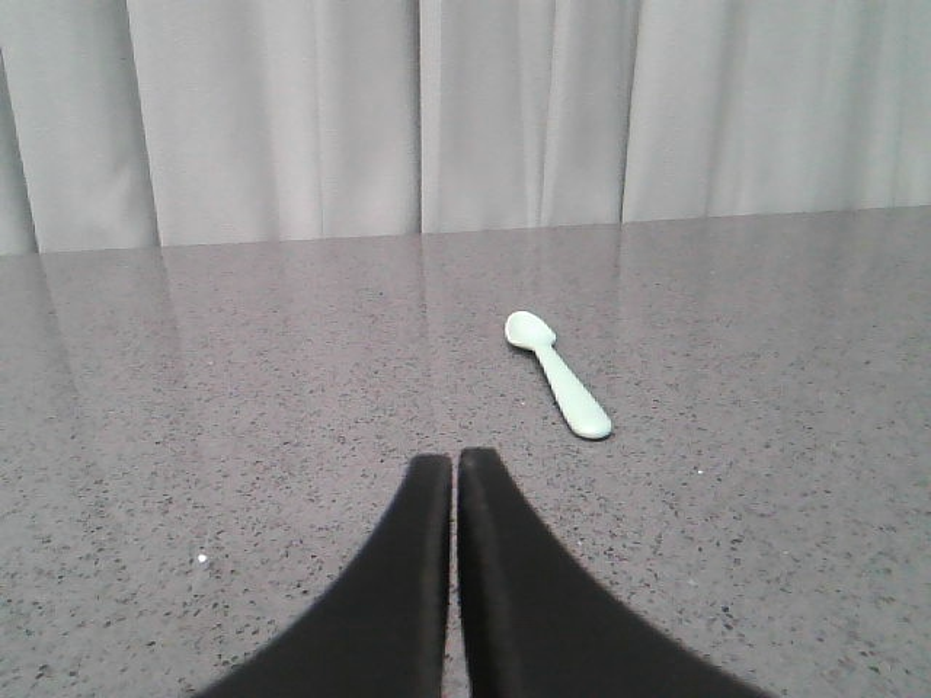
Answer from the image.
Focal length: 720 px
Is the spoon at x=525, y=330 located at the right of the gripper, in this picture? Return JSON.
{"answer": true}
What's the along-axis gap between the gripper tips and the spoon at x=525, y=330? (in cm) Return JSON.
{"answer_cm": 34.5}
